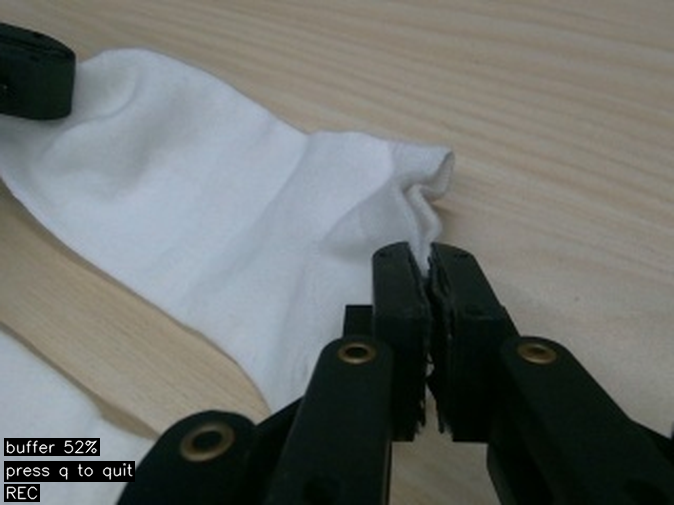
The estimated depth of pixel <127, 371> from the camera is 14.6 cm.
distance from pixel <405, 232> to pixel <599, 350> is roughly 6.3 cm
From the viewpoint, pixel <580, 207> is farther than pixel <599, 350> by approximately 2.1 cm.
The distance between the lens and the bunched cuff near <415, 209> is 12.6 cm.
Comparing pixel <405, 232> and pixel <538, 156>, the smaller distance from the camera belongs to pixel <405, 232>.
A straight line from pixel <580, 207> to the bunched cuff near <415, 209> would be 5.8 cm long.
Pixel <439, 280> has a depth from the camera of 9.1 cm.
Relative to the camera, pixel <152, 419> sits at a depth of 13.7 cm.
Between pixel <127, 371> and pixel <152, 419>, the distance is 1.8 cm.
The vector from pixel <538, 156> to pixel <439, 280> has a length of 8.7 cm.
